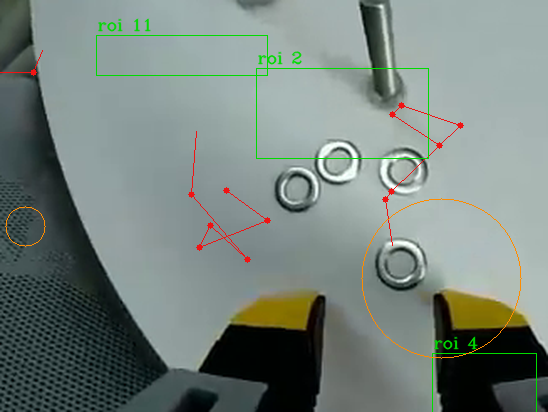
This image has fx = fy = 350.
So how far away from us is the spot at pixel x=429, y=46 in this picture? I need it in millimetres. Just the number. 140
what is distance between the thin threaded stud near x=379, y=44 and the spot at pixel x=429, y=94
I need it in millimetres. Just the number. 44
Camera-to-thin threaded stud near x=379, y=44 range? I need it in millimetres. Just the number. 107
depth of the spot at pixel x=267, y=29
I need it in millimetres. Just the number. 174
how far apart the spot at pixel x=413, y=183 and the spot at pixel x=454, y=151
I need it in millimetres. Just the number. 22
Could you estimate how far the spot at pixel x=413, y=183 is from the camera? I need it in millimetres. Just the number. 132
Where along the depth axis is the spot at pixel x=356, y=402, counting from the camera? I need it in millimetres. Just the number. 124
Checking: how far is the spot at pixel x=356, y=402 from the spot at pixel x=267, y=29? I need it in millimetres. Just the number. 183
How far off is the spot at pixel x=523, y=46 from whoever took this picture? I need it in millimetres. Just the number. 123
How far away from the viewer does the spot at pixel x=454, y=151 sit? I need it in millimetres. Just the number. 128
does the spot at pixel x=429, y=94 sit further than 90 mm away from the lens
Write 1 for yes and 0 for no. 1
